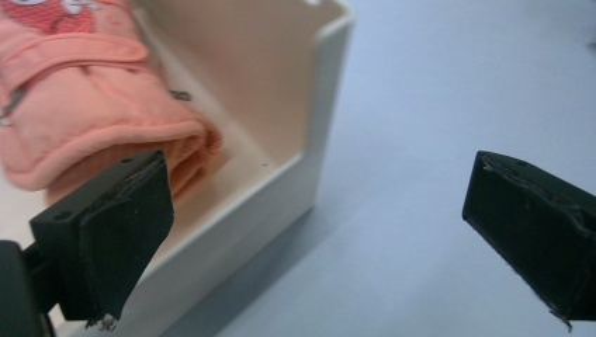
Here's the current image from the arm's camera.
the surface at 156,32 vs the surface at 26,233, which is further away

the surface at 156,32

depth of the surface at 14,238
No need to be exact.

19 cm

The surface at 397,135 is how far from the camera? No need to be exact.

24 cm

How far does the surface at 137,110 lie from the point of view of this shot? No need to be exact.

14 cm

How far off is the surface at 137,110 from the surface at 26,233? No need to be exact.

13 cm

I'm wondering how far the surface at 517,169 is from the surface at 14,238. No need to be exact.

27 cm

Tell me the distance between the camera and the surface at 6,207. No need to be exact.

20 cm

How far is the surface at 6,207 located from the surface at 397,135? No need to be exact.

28 cm

